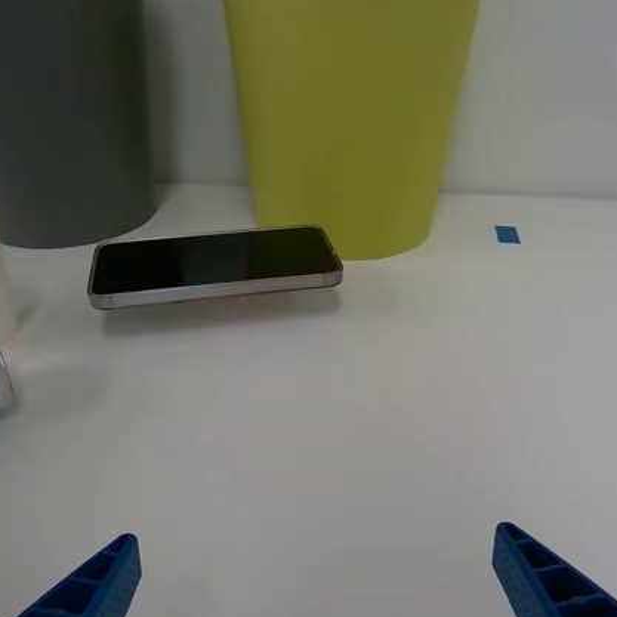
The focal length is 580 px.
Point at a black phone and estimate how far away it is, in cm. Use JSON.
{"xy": [213, 262], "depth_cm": 38.5}
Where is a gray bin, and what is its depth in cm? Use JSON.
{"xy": [52, 71], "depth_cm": 41.6}
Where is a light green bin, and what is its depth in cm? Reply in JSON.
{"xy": [354, 71], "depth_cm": 38.3}
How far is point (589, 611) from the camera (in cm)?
11.5
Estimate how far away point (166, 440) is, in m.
0.304
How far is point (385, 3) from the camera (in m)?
0.355
